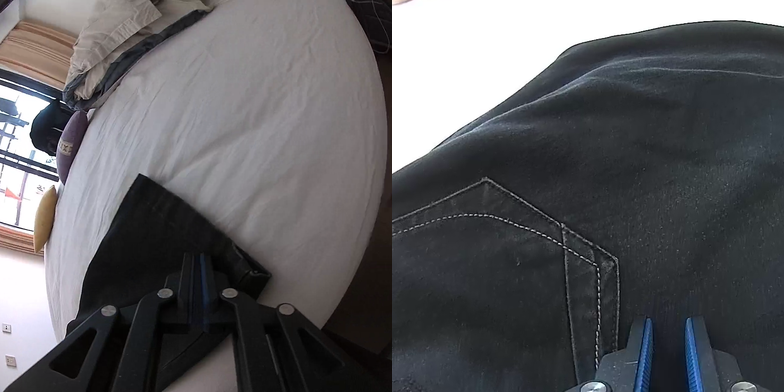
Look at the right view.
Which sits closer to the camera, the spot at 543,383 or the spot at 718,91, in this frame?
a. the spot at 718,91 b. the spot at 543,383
b.

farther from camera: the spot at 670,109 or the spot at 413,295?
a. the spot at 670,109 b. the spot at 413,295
a.

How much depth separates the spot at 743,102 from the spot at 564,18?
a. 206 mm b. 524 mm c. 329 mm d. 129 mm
d.

